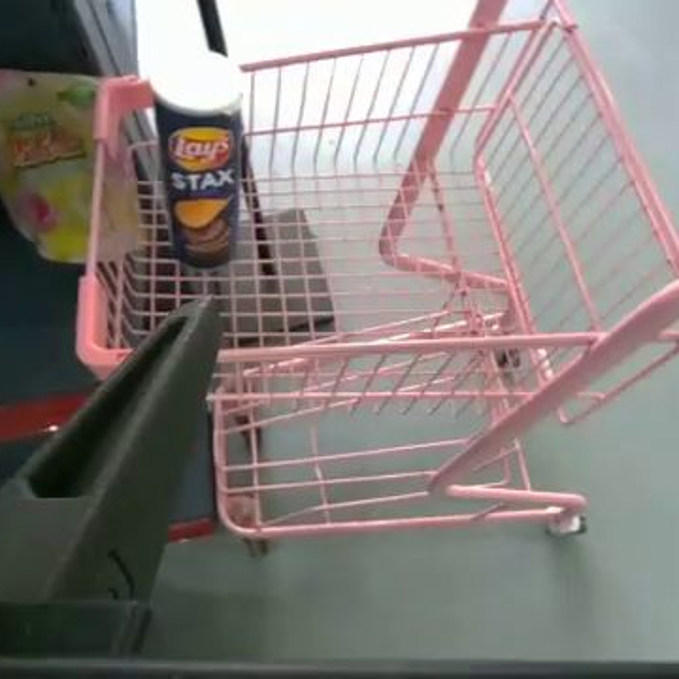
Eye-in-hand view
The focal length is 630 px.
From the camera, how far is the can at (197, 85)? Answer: 0.47 m.
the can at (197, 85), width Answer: 0.06 m.
